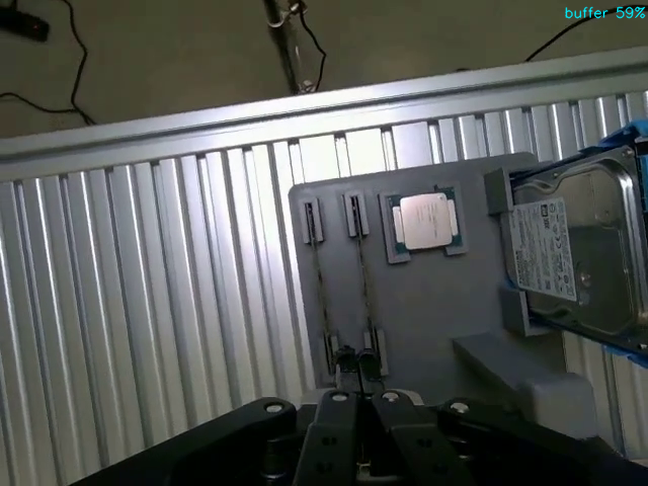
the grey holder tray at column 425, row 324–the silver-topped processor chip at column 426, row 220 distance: 86 mm
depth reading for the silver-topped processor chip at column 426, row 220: 316 mm
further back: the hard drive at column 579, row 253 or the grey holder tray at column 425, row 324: The grey holder tray
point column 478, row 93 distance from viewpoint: 338 mm
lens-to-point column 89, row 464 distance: 334 mm
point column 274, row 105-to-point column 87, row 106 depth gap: 859 mm
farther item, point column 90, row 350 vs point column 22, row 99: Point column 22, row 99
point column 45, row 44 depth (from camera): 1212 mm
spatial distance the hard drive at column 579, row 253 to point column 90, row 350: 371 mm
